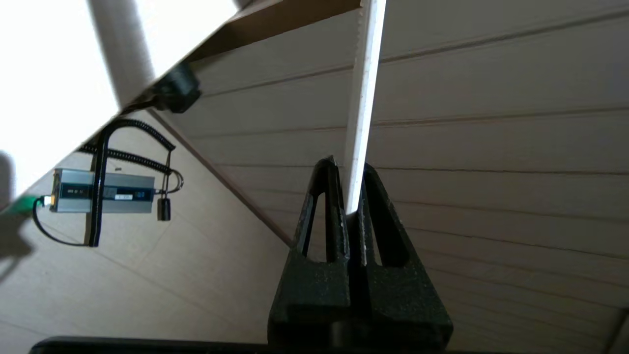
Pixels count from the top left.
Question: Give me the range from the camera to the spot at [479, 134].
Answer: Looks like 501 millimetres.

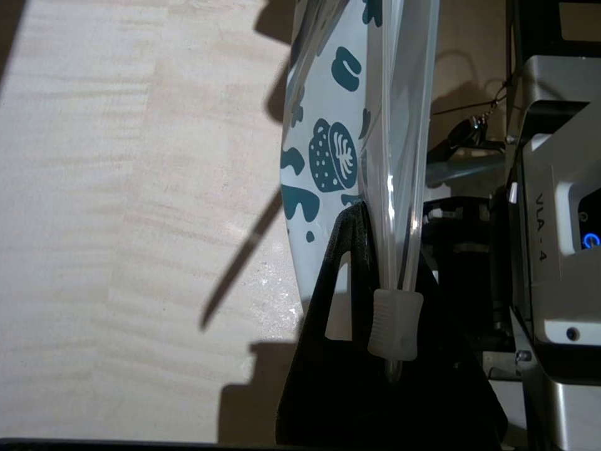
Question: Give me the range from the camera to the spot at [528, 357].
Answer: Looks like 348 millimetres.

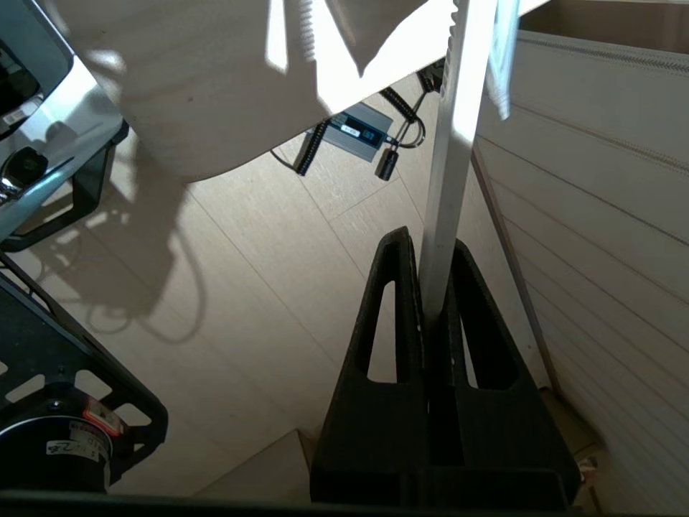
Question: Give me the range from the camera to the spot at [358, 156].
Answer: Looks like 1040 millimetres.

